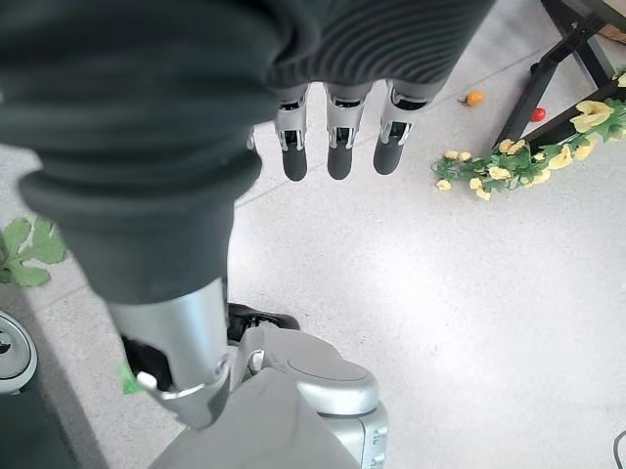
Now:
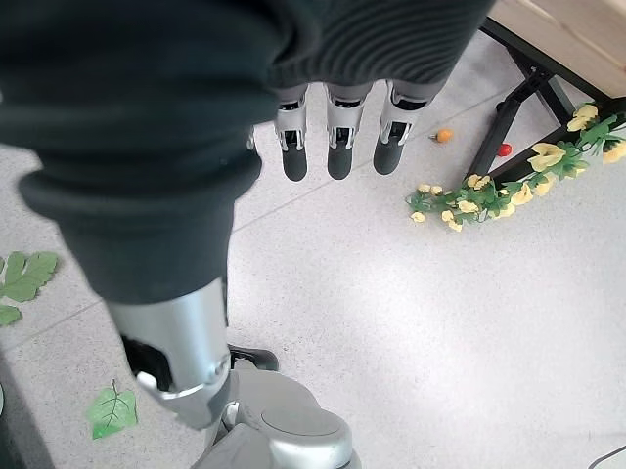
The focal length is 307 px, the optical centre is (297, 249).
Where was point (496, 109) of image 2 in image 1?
[530, 71]
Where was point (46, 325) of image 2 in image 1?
[75, 287]
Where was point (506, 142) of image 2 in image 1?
[540, 106]
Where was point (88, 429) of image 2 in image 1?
[119, 385]
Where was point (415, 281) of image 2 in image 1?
[438, 251]
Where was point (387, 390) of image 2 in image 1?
[407, 357]
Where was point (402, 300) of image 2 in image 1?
[424, 270]
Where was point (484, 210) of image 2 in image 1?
[516, 177]
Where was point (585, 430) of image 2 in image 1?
[604, 401]
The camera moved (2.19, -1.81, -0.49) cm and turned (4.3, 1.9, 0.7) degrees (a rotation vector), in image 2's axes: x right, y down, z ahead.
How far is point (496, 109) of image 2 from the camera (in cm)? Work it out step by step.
Same point in image 1: (530, 71)
Lens distortion: small
Corrected for the turn = (530, 71) rotated by (-4.3, -1.9, -0.7) degrees = (504, 102)
Shift in x = 504 - 496 = 8 px, too small to triangulate
Depth by eye ≈ 78.3 cm
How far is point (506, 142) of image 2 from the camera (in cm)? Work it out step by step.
Same point in image 1: (540, 106)
Lens distortion: small
Corrected for the turn = (540, 106) rotated by (-4.3, -1.9, -0.7) degrees = (515, 134)
Shift in x = 515 - 506 = 9 px, too small to triangulate
Depth by eye ≈ 76.7 cm
